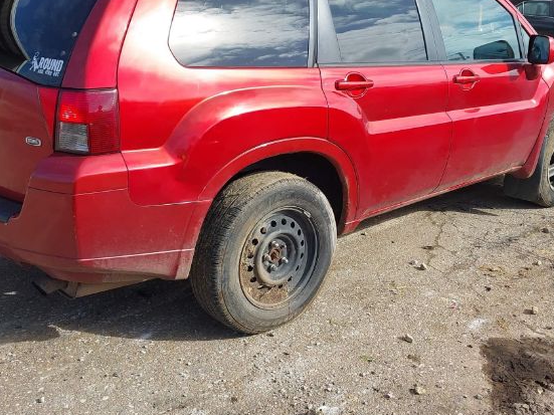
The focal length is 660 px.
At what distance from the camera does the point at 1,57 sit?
9.59ft

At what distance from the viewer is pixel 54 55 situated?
272cm

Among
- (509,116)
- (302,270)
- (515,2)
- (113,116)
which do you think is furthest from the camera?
(515,2)

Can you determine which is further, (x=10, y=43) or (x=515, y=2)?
(x=515, y=2)

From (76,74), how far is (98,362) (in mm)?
1364

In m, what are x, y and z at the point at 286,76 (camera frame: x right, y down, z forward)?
(0.04, -0.64, 3.18)

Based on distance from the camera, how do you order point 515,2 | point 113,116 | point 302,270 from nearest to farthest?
1. point 113,116
2. point 302,270
3. point 515,2

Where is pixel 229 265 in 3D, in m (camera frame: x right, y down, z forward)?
(-0.22, 0.27, 3.11)

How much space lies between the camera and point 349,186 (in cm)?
360

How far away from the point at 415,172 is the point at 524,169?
1.42 m

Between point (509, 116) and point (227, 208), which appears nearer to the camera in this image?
point (227, 208)

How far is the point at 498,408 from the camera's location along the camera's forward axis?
2.83 meters

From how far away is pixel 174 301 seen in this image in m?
3.73

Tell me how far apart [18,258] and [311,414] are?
1430 millimetres

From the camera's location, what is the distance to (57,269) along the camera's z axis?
9.23ft

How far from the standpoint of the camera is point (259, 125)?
3.04 metres

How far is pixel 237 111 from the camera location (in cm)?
295

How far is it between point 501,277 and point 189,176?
7.30ft

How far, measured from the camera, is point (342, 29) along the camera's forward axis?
137 inches

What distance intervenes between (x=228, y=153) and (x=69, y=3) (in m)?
0.94

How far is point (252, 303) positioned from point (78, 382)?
867 millimetres

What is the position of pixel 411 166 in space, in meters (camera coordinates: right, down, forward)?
(0.81, -0.25, 3.94)

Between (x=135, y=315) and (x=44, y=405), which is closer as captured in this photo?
(x=44, y=405)
